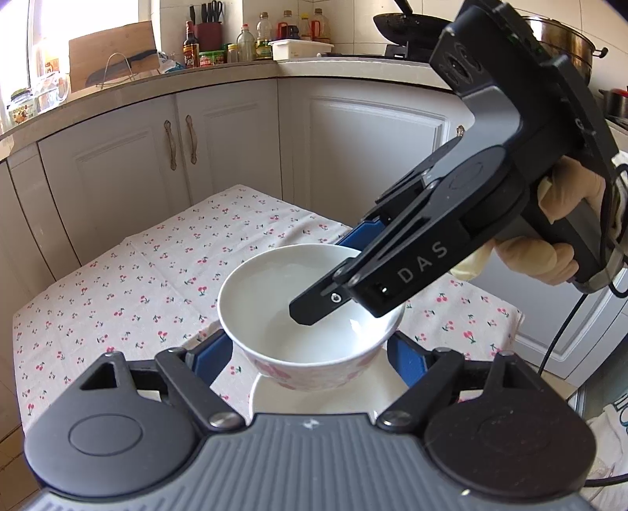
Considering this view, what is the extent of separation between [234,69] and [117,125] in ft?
1.15

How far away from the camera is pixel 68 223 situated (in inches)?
20.76

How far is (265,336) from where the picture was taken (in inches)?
6.99

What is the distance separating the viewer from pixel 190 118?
67.6 cm

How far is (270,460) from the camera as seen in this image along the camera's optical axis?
0.147 feet

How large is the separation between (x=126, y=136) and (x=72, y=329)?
1.651 feet

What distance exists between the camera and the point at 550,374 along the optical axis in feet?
2.19

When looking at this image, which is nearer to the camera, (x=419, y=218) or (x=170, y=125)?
(x=419, y=218)

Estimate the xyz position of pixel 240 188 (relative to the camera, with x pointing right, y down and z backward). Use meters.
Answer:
(-0.154, -0.165, -0.611)

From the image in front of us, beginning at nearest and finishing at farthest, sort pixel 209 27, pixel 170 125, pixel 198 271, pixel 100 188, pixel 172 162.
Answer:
pixel 198 271, pixel 100 188, pixel 170 125, pixel 172 162, pixel 209 27

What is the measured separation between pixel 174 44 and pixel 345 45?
2.471 ft

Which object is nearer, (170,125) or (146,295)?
(146,295)

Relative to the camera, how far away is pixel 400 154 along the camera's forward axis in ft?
2.38

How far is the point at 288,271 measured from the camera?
202 mm

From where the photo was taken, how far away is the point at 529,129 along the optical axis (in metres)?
0.07

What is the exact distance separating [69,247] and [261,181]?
669 mm

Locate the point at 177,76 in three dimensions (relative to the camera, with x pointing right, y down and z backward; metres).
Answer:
(-0.325, -0.457, -0.554)

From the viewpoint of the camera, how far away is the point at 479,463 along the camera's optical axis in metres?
0.04

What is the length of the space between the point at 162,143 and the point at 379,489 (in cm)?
82.4

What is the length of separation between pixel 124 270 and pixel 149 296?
93 mm

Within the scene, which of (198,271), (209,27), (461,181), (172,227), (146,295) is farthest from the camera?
(209,27)

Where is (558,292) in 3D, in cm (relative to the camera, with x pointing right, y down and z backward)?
(66.3, 7.6, -57.3)

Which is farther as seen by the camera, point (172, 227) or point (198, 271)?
point (172, 227)
